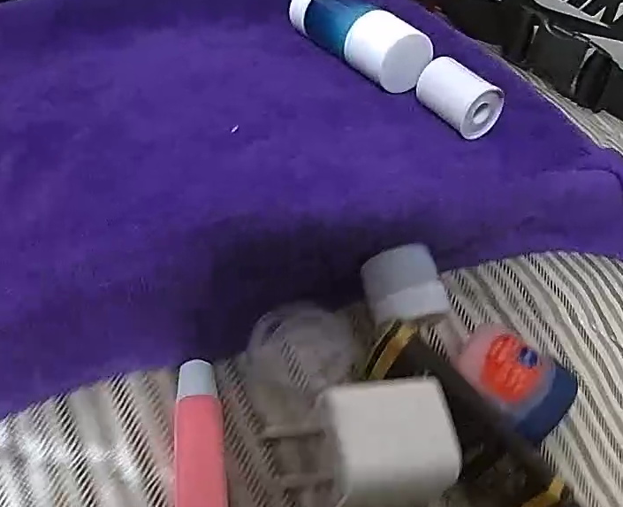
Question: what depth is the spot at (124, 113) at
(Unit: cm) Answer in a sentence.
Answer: The depth is 22 cm.

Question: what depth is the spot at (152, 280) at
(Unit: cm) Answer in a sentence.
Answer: The depth is 12 cm.

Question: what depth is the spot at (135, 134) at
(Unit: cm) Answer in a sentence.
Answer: The depth is 21 cm.

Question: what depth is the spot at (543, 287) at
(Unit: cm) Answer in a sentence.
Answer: The depth is 20 cm.

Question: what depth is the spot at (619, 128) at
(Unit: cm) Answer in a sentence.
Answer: The depth is 33 cm.

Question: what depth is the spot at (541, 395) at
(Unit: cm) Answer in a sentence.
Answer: The depth is 14 cm.

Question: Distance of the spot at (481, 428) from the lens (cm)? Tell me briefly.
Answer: Maybe 13 cm.

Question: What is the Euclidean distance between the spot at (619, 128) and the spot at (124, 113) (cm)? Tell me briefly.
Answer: About 32 cm, straight-line.

